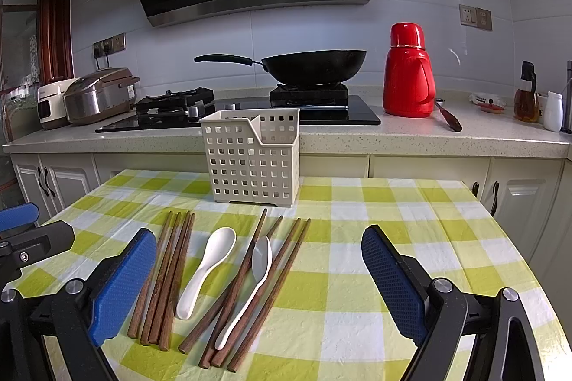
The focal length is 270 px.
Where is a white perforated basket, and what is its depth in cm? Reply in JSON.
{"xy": [252, 147], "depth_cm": 40.5}
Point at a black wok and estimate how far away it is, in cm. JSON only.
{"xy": [317, 67], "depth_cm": 61.7}
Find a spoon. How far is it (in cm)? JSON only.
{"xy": [219, 247], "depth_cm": 32.3}
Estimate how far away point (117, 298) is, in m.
0.075
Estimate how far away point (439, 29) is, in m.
0.806
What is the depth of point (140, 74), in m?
1.201
